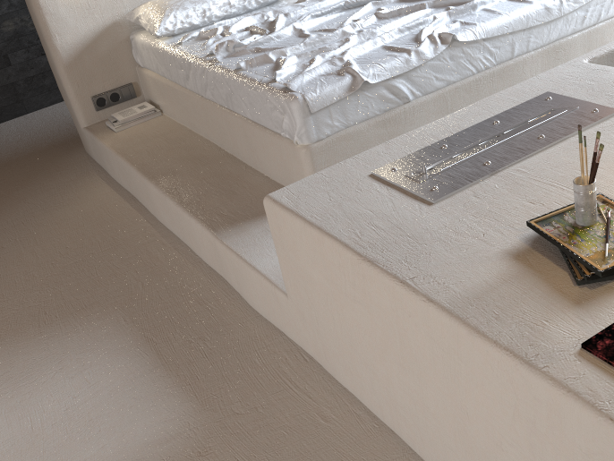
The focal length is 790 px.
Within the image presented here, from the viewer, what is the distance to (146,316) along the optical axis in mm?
3022

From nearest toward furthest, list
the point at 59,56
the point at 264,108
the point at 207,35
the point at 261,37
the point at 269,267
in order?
the point at 269,267 < the point at 264,108 < the point at 261,37 < the point at 207,35 < the point at 59,56

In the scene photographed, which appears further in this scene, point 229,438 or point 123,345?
point 123,345

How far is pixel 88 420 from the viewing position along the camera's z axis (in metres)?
2.56

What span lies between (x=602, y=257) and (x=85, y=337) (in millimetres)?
2000

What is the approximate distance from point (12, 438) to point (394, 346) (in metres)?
1.34

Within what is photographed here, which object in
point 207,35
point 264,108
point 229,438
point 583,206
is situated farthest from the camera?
point 207,35

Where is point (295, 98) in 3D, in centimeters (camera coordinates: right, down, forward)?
(-4, -48, 292)

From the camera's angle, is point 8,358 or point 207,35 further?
point 207,35

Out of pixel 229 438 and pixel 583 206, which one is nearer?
pixel 583 206

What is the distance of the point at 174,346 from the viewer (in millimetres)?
2805

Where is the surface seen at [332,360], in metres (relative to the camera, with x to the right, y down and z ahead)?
(0.08, 0.39, 2.40)

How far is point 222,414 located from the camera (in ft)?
7.98

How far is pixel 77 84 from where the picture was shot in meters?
4.45

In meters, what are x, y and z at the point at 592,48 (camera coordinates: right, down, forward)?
(1.30, -0.83, 3.55)

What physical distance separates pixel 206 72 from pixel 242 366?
5.04 ft

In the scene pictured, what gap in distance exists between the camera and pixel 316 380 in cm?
247

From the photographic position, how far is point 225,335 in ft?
9.18

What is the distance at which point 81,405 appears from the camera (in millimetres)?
2628

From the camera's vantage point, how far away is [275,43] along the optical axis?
3.63 meters

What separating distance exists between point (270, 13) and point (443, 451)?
9.01ft

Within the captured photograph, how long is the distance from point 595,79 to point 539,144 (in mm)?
519

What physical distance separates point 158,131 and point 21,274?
1077 millimetres
